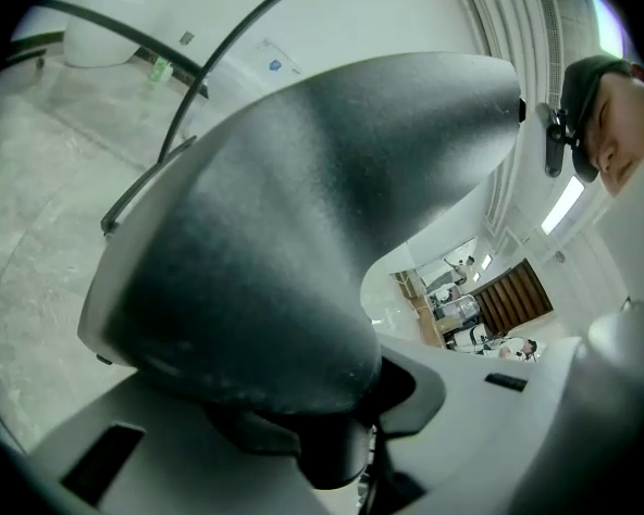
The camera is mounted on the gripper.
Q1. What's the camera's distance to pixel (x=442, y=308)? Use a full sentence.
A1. Pixel (x=442, y=308) appears at a camera distance of 3.48 metres.

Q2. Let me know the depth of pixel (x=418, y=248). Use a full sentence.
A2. From the viewpoint of this photo, pixel (x=418, y=248) is 3.45 metres away.

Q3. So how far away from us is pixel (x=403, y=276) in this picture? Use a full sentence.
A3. The camera is separated from pixel (x=403, y=276) by 3.20 metres.

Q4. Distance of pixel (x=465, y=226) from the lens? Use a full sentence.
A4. Looking through the camera, pixel (x=465, y=226) is about 3.07 metres away.

